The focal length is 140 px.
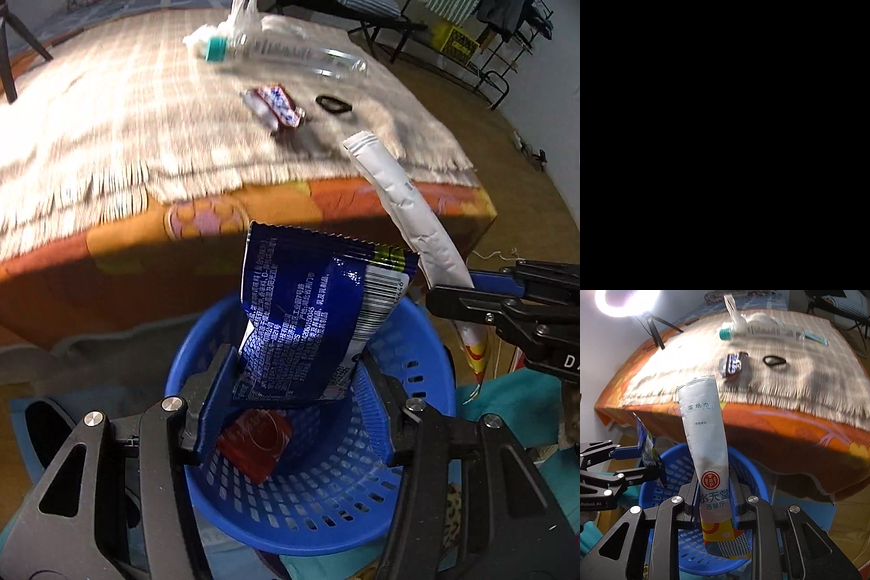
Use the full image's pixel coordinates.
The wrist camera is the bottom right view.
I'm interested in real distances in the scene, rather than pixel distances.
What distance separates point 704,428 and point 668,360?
33.4 centimetres

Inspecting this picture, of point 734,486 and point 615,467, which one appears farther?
point 615,467

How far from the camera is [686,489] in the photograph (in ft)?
0.290

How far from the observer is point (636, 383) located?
336mm

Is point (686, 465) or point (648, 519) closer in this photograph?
point (648, 519)

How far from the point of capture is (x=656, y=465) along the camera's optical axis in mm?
136

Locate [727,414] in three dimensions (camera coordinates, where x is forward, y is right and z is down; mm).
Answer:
(197, 4, -29)

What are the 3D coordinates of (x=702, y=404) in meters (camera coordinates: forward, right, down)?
(0.118, -0.020, -0.027)

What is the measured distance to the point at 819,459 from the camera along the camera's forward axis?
0.555 feet

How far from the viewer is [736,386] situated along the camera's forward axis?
21.3 cm

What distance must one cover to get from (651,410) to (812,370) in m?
0.317

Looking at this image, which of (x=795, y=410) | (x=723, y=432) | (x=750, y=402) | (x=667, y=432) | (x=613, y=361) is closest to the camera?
(x=723, y=432)

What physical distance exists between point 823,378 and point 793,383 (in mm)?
63

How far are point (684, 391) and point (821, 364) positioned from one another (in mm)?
250

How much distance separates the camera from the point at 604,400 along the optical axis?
461mm

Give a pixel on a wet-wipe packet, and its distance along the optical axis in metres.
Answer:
(704,428), 0.112 metres

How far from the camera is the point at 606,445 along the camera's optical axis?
0.508 ft

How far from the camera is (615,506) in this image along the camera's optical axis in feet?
0.264
